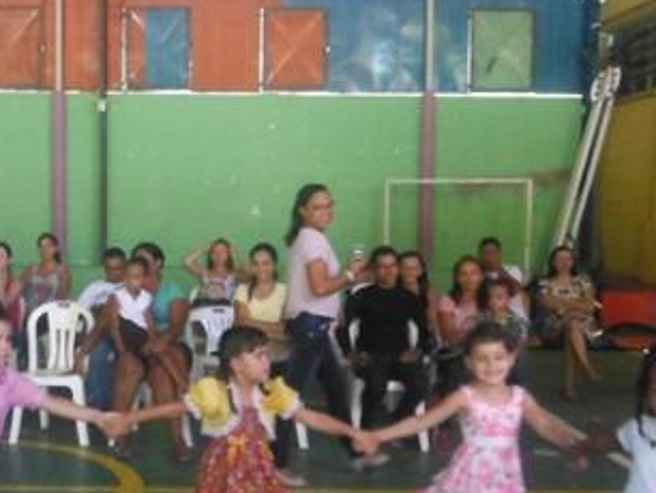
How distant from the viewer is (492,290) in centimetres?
708

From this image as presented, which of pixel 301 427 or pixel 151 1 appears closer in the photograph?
pixel 301 427

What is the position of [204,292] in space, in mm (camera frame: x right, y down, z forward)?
(-960, 358, 7737)

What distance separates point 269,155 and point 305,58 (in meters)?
1.25

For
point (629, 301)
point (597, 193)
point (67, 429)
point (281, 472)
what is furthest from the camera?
point (597, 193)

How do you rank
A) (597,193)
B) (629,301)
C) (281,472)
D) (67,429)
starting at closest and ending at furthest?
1. (281,472)
2. (67,429)
3. (629,301)
4. (597,193)

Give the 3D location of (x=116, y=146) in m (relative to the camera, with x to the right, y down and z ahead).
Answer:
(-2.56, -1.22, 12.02)

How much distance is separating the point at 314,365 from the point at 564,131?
300 inches

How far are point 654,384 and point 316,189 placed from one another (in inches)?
117

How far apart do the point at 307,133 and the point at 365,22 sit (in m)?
1.52

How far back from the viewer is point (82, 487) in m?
5.58

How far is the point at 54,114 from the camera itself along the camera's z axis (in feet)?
39.1

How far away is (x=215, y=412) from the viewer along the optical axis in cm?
373

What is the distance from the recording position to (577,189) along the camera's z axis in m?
12.5

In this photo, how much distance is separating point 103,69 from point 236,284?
5.16 meters

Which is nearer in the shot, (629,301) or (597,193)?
(629,301)

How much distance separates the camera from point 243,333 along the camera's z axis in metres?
3.81

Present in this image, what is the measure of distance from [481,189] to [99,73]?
4.86 meters

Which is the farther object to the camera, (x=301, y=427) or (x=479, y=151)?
(x=479, y=151)

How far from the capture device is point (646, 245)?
38.4 feet

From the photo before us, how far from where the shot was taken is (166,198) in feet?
39.7

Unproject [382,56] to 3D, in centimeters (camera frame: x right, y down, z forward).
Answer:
(64, -230, 1243)

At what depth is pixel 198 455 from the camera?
643 centimetres
